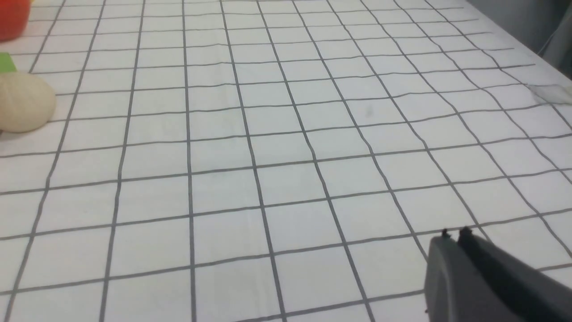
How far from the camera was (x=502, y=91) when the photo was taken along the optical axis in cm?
40.5

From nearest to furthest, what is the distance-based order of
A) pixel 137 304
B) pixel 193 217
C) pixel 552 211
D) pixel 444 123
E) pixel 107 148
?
pixel 137 304, pixel 193 217, pixel 552 211, pixel 107 148, pixel 444 123

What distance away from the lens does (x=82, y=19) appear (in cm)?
46.8

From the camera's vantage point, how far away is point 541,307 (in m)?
0.08

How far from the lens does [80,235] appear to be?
10.10 inches

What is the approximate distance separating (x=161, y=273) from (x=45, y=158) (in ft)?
0.47

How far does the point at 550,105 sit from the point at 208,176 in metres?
0.33

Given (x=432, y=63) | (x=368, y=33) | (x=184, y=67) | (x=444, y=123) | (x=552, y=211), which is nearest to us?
(x=552, y=211)

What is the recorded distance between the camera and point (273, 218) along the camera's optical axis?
0.28 meters

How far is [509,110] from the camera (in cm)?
38.3

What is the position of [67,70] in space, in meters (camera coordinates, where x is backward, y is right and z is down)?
(-0.391, -0.218, -0.094)

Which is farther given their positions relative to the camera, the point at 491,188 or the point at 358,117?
the point at 358,117

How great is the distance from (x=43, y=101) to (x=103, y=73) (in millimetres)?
84

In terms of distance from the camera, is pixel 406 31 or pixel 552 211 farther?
pixel 406 31

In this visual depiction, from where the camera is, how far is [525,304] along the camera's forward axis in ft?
0.26

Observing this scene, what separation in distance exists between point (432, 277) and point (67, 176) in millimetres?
274

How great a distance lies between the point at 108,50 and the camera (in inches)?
16.65

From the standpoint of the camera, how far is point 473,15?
1.755ft

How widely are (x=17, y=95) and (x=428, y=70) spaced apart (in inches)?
14.70

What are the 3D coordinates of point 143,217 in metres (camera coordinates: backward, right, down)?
(-0.269, -0.100, 0.032)

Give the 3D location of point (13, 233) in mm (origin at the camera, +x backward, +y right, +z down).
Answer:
(-254, -176, 41)

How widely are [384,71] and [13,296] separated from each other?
1.185 ft

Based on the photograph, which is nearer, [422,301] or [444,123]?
[422,301]
